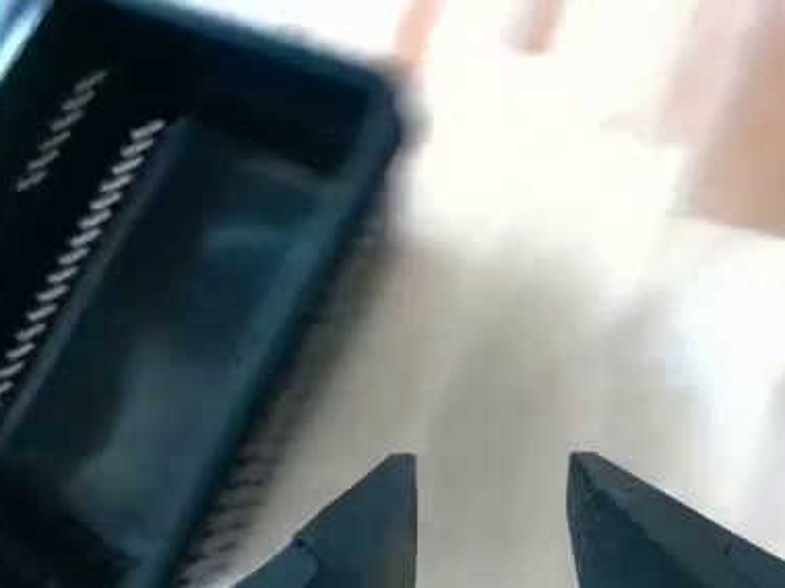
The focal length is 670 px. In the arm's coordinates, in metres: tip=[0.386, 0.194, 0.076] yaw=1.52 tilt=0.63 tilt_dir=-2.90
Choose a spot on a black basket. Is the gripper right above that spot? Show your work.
Black basket: at (23, 415)
Going straight down, the gripper lands at: (537, 511)
Gap right in the picture: about -0.161 m
Gap up in the picture: about 0.032 m
Picture right, in the arm's axes = (cos(yaw), sin(yaw)) = (cos(1.52), sin(1.52)) = (0.051, 0.999)
Picture up, in the arm's axes = (-sin(yaw), cos(yaw)) = (-0.999, 0.051)
Move = gap right * picture right + gap up * picture up = -0.161 * (0.051, 0.999) + 0.032 * (-0.999, 0.051) = (-0.040, -0.159) m
Target = tip + move = (0.386, 0.194) + (-0.040, -0.159) = (0.346, 0.035) m
Length of the move = sqrt((-0.040)^2 + (-0.159)^2) = 0.164 m
Lined up (within 0.02 m)? 0.164 >= 0.02, so no
